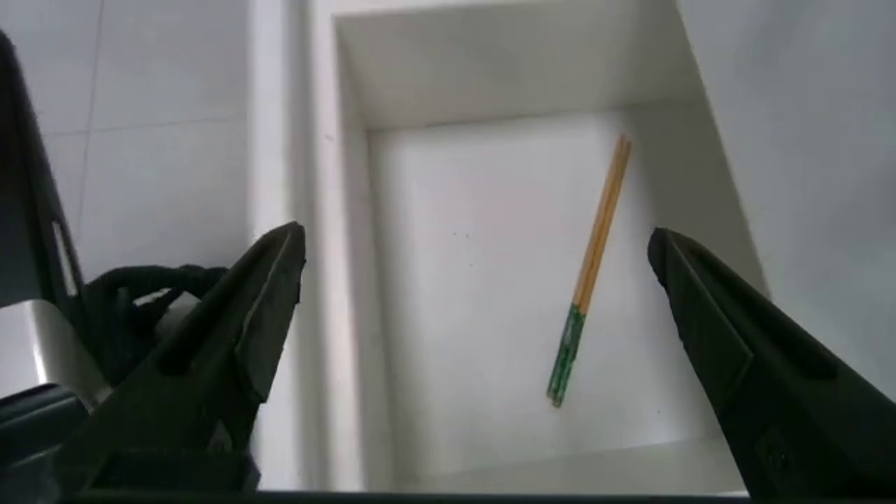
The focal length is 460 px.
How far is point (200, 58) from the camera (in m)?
0.911
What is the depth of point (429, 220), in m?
0.399
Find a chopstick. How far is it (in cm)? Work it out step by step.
Location: (585, 282)
Edges: (553, 403), (625, 137)
Size in the image = sqrt((625 - 553)^2 + (403 - 137)^2) = 276 px
Actual size: about 24.9 cm
Distance = focal length * actual size / size in the image = 460 * 24.9 / 276 = 41.5 cm
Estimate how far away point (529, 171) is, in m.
0.416
